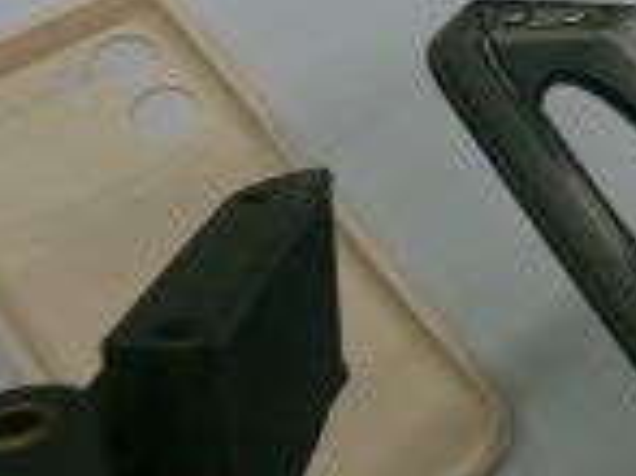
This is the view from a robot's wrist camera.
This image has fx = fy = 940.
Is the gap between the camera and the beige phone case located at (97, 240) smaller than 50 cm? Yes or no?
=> Yes
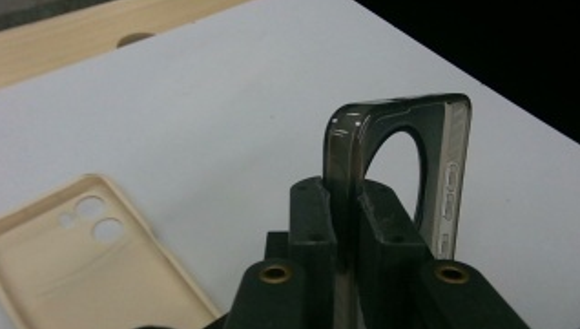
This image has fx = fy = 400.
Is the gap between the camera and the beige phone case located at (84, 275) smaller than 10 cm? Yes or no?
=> No
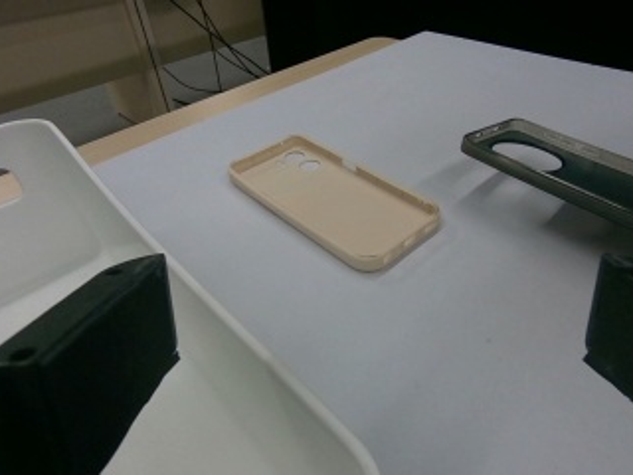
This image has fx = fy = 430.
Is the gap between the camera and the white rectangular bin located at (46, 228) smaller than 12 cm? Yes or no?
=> No
